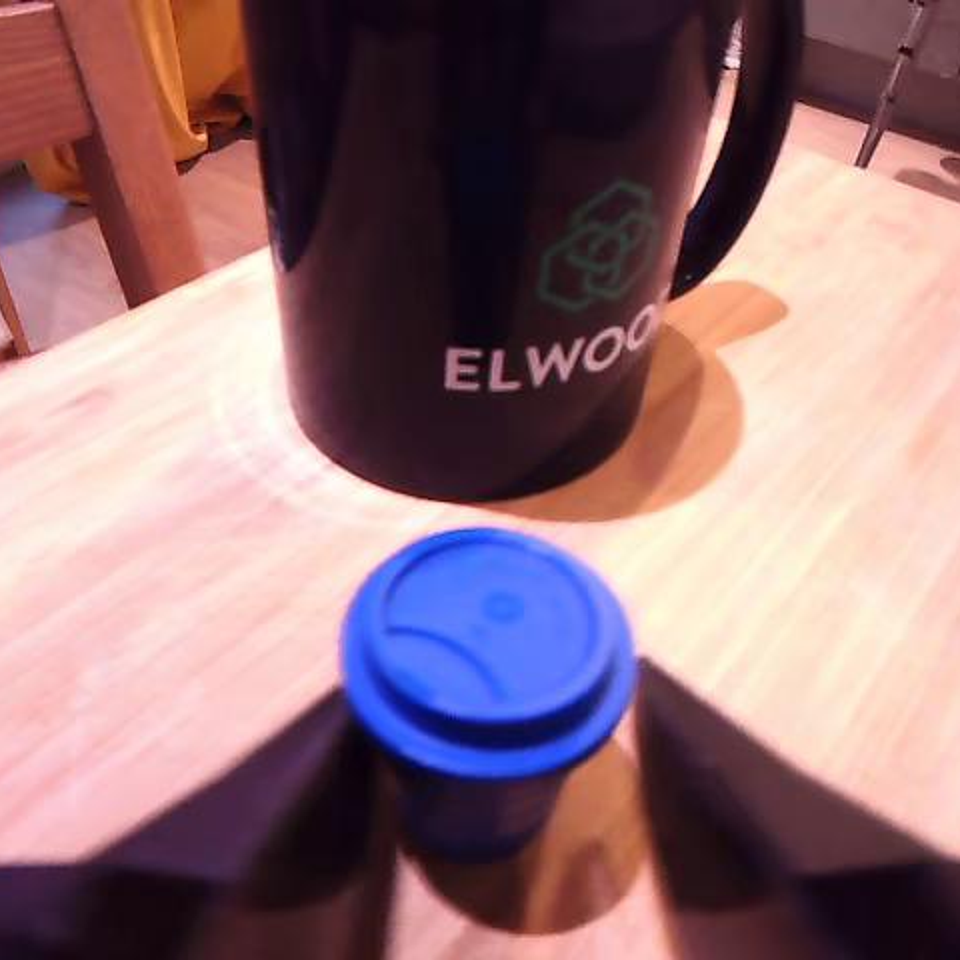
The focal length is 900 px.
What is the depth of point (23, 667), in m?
0.150
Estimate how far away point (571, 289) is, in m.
0.150
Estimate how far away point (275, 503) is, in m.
0.178
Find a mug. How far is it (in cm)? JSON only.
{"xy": [481, 165], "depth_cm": 13.2}
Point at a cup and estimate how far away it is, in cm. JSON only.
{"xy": [489, 661], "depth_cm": 10.4}
